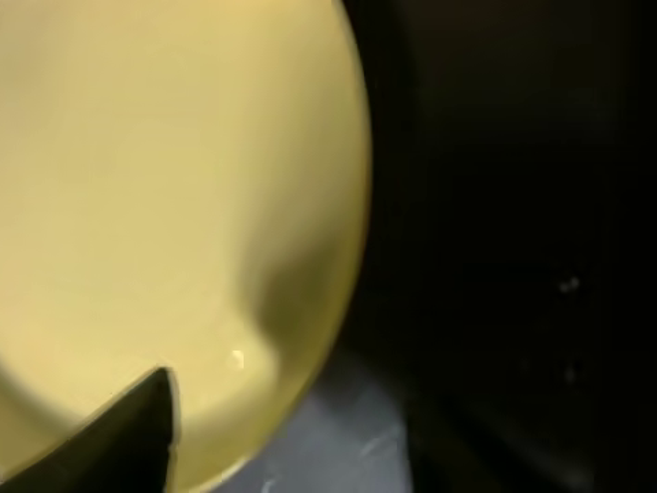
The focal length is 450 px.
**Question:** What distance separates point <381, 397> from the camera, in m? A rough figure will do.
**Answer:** 0.11 meters

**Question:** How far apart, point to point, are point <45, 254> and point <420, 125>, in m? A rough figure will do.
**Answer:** 0.12 meters

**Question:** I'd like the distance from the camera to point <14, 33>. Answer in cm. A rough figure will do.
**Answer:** 13 centimeters

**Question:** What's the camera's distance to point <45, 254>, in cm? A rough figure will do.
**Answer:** 13 centimeters

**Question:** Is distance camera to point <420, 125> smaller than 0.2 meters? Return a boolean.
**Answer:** true

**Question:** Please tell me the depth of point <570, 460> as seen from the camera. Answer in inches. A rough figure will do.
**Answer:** 4 inches

